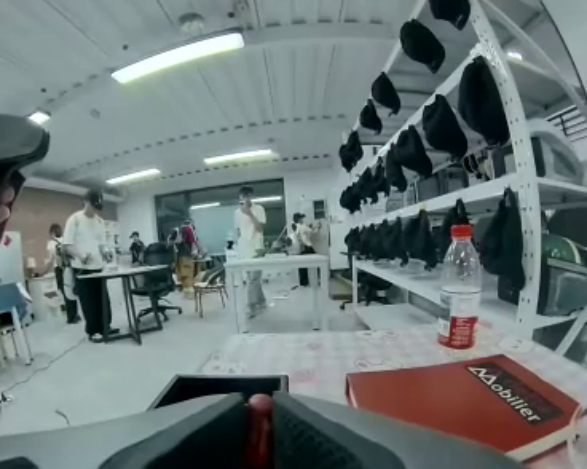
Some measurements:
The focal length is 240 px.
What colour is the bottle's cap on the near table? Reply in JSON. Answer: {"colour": "red"}
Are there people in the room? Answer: Yes, several people are standing in the room.
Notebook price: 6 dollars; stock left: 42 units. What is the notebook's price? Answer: The notebook's price is 6 dollars.
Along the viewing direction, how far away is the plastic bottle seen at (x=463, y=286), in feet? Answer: about 1.1 feet
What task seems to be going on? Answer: Handling items on a tabletop
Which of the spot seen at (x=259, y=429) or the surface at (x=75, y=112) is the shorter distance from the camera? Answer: the spot seen at (x=259, y=429)
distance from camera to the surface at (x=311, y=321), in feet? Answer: about 8.9 feet
